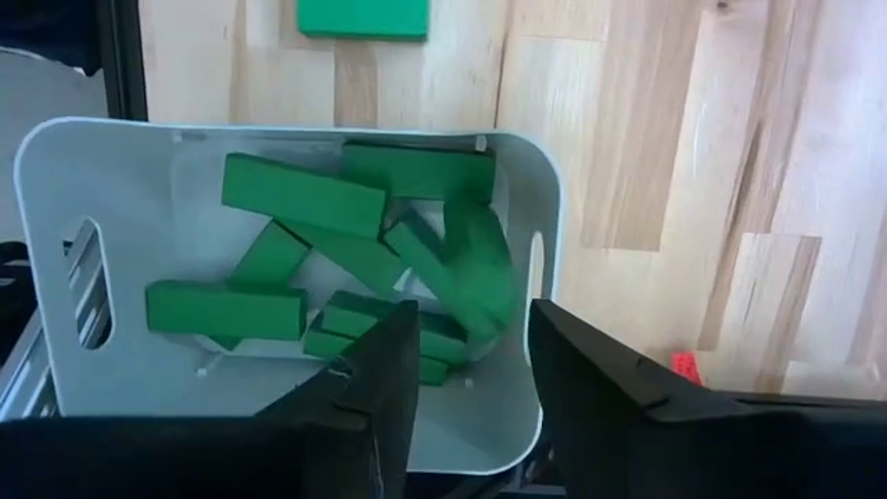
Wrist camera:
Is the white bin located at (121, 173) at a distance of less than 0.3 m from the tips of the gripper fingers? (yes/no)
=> Yes.
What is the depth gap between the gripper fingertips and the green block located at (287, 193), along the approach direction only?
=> Around 0.112 m.
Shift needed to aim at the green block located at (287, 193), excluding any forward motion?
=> 0.083 m left; 0.004 m up.
